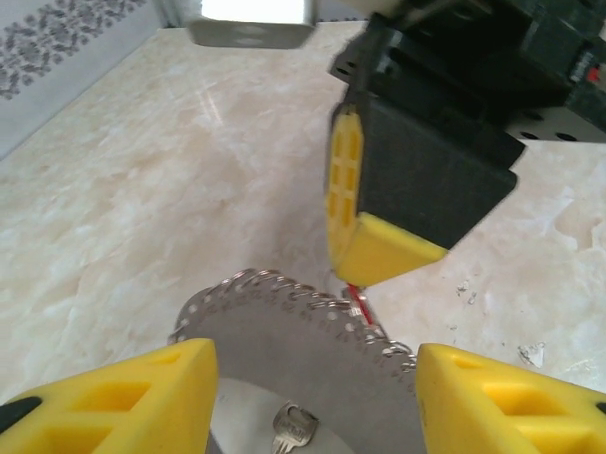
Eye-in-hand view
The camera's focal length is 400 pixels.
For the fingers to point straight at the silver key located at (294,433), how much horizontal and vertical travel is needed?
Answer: 1.2 cm to the left, 13.6 cm down
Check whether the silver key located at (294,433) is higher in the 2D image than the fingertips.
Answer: No
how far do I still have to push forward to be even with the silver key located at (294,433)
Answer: Approx. 7.7 cm
